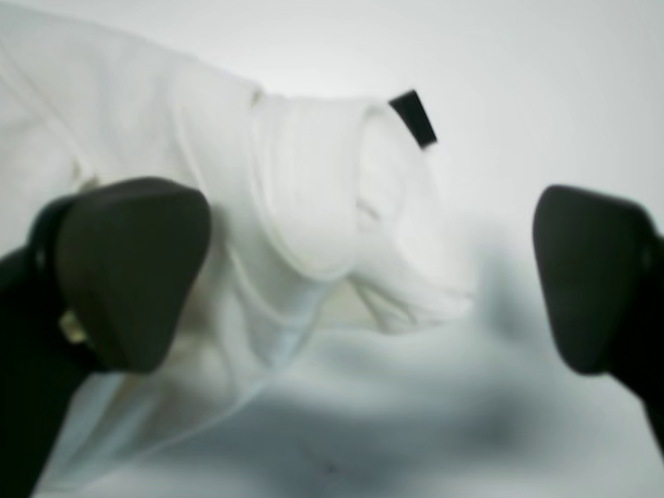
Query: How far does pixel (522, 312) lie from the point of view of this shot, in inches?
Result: 7.6in
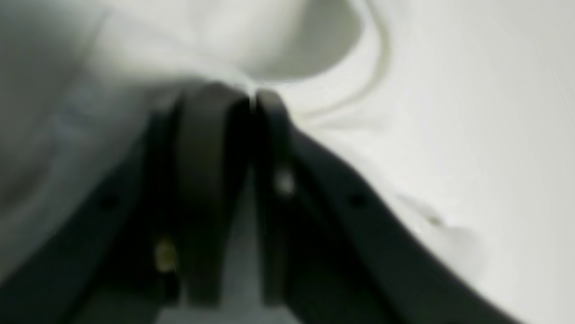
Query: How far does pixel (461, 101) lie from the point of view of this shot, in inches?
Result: 7.7in
